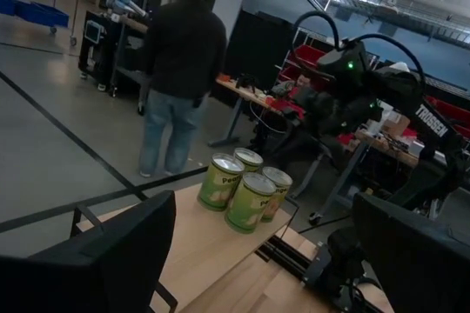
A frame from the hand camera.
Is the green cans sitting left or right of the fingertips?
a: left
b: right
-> a
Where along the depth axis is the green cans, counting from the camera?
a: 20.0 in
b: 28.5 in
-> a
